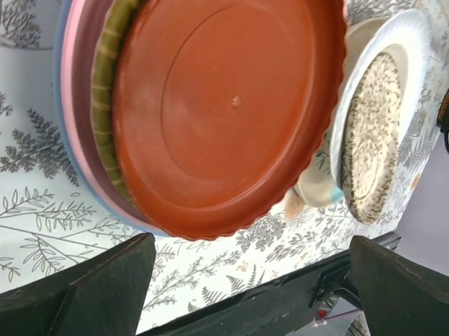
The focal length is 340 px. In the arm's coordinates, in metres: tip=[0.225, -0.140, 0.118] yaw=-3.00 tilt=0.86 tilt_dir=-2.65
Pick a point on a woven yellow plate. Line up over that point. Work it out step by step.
Woven yellow plate: at (122, 12)
Spot straight below the gripper: (159, 183)
Offset right in the image ≈ -0.008 m
Offset up in the image ≈ 0.087 m
Image right, in the arm's axes = (cos(yaw), sin(yaw)) = (cos(-3.00), sin(-3.00)) = (-0.990, -0.141)
Image up, in the arm's axes = (-sin(yaw), cos(yaw)) = (0.141, -0.990)
Move = offset right × image right + offset up × image up = -0.008 × (-0.990, -0.141) + 0.087 × (0.141, -0.990) = (0.020, -0.085) m
Target = tip + move = (0.225, -0.140) + (0.020, -0.085) = (0.245, -0.225) m
Length of the move = √(0.020² + (-0.085)²) = 0.087 m
Lined up already (within 0.02 m)? 0.087 ≥ 0.02, so no
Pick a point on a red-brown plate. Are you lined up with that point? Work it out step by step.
Red-brown plate: at (230, 77)
Spot straight below the gripper: (159, 183)
Offset right in the image ≈ 0.054 m
Offset up in the image ≈ 0.048 m
Image right, in the arm's axes = (cos(yaw), sin(yaw)) = (cos(-3.00), sin(-3.00)) = (-0.990, -0.141)
Image up, in the arm's axes = (-sin(yaw), cos(yaw)) = (0.141, -0.990)
Move = offset right × image right + offset up × image up = 0.054 × (-0.990, -0.141) + 0.048 × (0.141, -0.990) = (-0.047, -0.055) m
Target = tip + move = (0.225, -0.140) + (-0.047, -0.055) = (0.178, -0.195) m
Length of the move = √((-0.047)² + (-0.055)²) = 0.072 m
Lined up (within 0.02 m)? 0.072 ≥ 0.02, so no
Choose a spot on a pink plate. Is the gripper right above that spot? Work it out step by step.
Pink plate: at (89, 8)
Spot straight below the gripper: (159, 183)
Offset right in the image ≈ -0.019 m
Offset up in the image ≈ 0.089 m
Image right, in the arm's axes = (cos(yaw), sin(yaw)) = (cos(-3.00), sin(-3.00)) = (-0.990, -0.141)
Image up, in the arm's axes = (-sin(yaw), cos(yaw)) = (0.141, -0.990)
Move = offset right × image right + offset up × image up = -0.019 × (-0.990, -0.141) + 0.089 × (0.141, -0.990) = (0.031, -0.085) m
Target = tip + move = (0.225, -0.140) + (0.031, -0.085) = (0.256, -0.225) m
Length of the move = √(0.031² + (-0.085)²) = 0.090 m
Lined up (within 0.02 m)? 0.090 ≥ 0.02, so no
